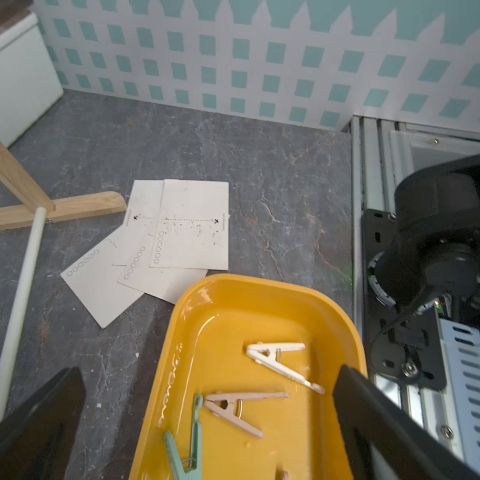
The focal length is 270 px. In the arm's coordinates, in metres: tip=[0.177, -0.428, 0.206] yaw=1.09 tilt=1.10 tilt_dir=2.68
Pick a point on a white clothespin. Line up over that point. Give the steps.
White clothespin: pixel (265, 352)
Spot straight below the gripper: (211, 421)
Error right in the image ≈ 0.056 m
Error up in the image ≈ 0.056 m
Image right, in the arm's axes = (cos(yaw), sin(yaw)) = (cos(1.09), sin(1.09)) = (0.462, 0.887)
Image up, in the arm's axes = (-sin(yaw), cos(yaw)) = (-0.887, 0.462)
Move = error right × image right + error up × image up = 0.056 × (0.462, 0.887) + 0.056 × (-0.887, 0.462) = (-0.024, 0.076) m
Target = tip + move = (0.177, -0.428) + (-0.024, 0.076) = (0.153, -0.352) m
Distance to move = √((-0.024)² + 0.076²) = 0.080 m
Already lined up (within 0.02 m)? 0.080 ≥ 0.02, so no
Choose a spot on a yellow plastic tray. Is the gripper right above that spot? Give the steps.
Yellow plastic tray: pixel (233, 312)
Spot straight below the gripper: (211, 421)
Error right in the image ≈ 0.025 m
Error up in the image ≈ 0.095 m
Image right, in the arm's axes = (cos(yaw), sin(yaw)) = (cos(1.09), sin(1.09)) = (0.462, 0.887)
Image up, in the arm's axes = (-sin(yaw), cos(yaw)) = (-0.887, 0.462)
Move = error right × image right + error up × image up = 0.025 × (0.462, 0.887) + 0.095 × (-0.887, 0.462) = (-0.073, 0.066) m
Target = tip + move = (0.177, -0.428) + (-0.073, 0.066) = (0.104, -0.362) m
Distance to move = √((-0.073)² + 0.066²) = 0.098 m
Lined up (within 0.02 m)? 0.098 ≥ 0.02, so no
